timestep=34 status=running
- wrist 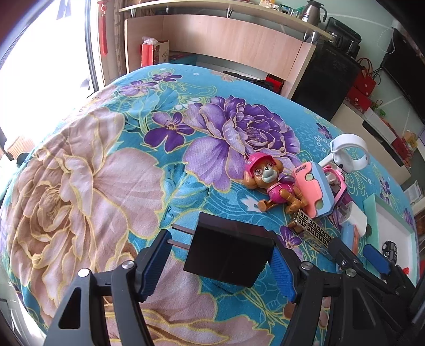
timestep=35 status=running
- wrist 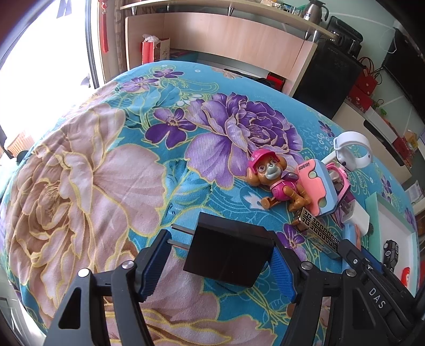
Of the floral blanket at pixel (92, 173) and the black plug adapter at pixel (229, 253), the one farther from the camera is the floral blanket.
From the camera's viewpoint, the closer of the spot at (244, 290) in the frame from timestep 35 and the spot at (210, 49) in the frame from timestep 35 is the spot at (244, 290) in the frame from timestep 35.
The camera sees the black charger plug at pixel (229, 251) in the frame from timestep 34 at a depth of 9.5 centimetres.
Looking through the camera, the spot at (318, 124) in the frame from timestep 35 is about 28.9 centimetres away.
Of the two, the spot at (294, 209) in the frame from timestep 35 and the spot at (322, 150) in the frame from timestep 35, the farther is the spot at (322, 150) in the frame from timestep 35.
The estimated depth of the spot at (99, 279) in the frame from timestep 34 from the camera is 5.8 centimetres.
